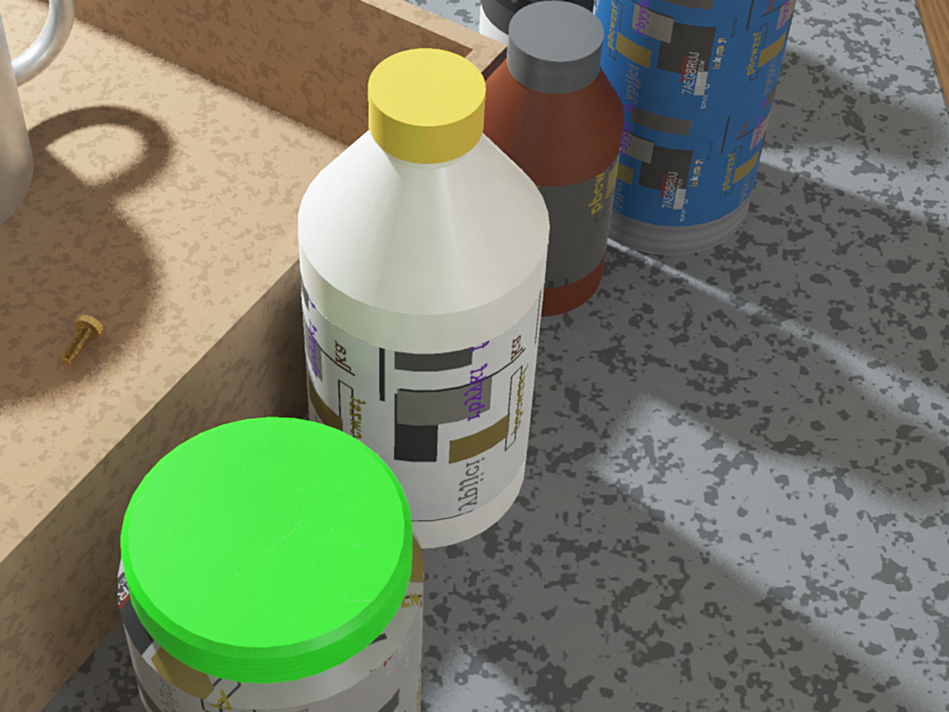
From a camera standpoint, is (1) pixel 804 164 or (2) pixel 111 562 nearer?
(2) pixel 111 562

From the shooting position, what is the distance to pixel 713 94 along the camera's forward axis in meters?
0.555

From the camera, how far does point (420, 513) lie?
511 mm

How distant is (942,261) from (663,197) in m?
0.111

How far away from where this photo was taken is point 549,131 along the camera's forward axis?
53.1 cm

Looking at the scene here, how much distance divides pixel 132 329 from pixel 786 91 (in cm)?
28.1

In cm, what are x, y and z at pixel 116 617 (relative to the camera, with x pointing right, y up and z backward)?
(-10.8, -7.9, -50.2)

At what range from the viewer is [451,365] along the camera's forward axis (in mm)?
459

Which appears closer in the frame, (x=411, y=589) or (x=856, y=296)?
(x=411, y=589)

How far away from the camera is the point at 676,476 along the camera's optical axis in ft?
1.800

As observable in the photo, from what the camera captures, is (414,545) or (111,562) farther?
(111,562)

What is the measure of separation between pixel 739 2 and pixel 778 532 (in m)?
0.169

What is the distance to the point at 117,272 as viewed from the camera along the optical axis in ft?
1.947

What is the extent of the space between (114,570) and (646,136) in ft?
0.758

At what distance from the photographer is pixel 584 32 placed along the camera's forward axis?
52.5 cm

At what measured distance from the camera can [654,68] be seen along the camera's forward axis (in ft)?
1.805

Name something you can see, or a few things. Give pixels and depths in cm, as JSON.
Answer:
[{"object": "bolt", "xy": [84, 333], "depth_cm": 56.7}, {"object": "bottle", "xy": [561, 138], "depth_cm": 53.2}]

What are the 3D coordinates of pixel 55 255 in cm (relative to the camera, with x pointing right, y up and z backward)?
(-15.0, 3.6, -59.8)
